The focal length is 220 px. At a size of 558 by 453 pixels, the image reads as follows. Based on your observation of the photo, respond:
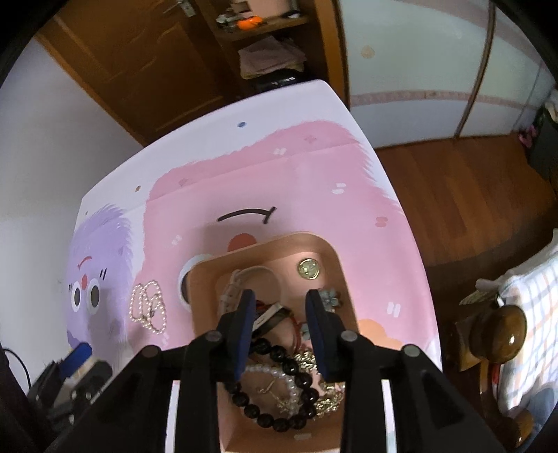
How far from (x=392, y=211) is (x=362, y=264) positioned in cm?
6.5

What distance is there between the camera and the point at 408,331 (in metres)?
0.15

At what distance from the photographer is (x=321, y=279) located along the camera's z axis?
189 mm

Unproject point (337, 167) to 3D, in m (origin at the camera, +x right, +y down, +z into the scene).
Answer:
(0.066, -0.083, 0.227)

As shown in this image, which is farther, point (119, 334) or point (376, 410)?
point (119, 334)

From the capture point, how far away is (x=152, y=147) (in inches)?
13.64

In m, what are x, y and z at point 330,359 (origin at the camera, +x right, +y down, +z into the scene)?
(0.019, 0.045, 0.069)

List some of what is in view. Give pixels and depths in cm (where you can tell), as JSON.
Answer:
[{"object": "peach plastic tray", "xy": [336, 265]}, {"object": "round gold pendant", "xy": [308, 269], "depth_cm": 19.5}]

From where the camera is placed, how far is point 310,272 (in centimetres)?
19.4

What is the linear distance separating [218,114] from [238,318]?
0.36 meters

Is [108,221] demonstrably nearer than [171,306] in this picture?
No

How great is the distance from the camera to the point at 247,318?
0.307 feet

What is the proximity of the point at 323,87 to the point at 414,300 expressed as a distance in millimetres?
336

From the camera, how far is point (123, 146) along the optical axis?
3.529 ft

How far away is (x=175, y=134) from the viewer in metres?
0.34

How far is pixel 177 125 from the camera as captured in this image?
4.082 feet

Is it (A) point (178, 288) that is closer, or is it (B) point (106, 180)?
(A) point (178, 288)

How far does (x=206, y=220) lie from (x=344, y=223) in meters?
0.16
